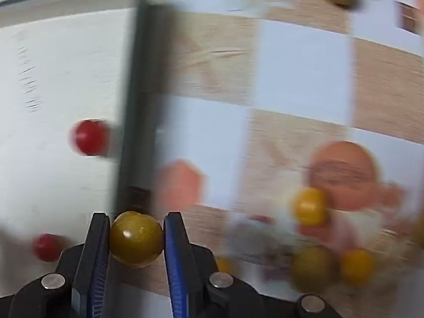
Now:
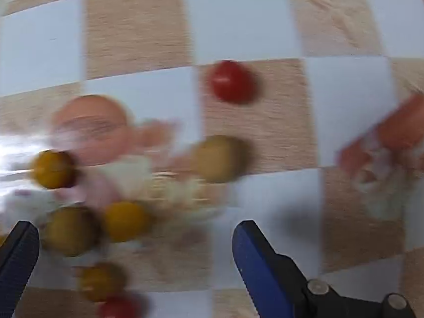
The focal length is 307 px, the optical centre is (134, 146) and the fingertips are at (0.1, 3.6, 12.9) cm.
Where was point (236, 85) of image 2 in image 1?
out of view
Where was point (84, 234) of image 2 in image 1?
[330, 274]
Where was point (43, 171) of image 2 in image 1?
[314, 208]
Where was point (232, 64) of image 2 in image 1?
out of view
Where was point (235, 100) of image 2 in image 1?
out of view
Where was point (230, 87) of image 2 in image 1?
out of view
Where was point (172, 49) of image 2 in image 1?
[416, 125]
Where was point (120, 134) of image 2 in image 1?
[368, 187]
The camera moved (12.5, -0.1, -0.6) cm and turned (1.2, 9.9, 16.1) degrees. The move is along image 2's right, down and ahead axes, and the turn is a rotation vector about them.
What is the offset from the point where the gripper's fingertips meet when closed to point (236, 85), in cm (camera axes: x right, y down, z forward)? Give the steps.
In image 1: out of view, so can't triangulate
Depth by eye ≈ 14.5 cm
Right of the camera ≈ 5.0 cm
Down from the camera ≈ -3.0 cm
Offset = (right, down, depth) − fingertips = (5.0, -3.0, 14.5) − (0.1, 3.6, 12.9) = (4.9, -6.6, 1.6) cm
Between the fingers? no
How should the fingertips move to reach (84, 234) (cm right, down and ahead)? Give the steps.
In image 1: (330, 274)
Lens distortion: too large to triangulate
Depth by eye ≈ 15.6 cm
Right of the camera ≈ -2.6 cm
Down from the camera ≈ 4.7 cm
Offset = (right, down, depth) − fingertips = (-2.6, 4.7, 15.6) − (0.1, 3.6, 12.9) = (-2.7, 1.1, 2.7) cm
Between the fingers? no
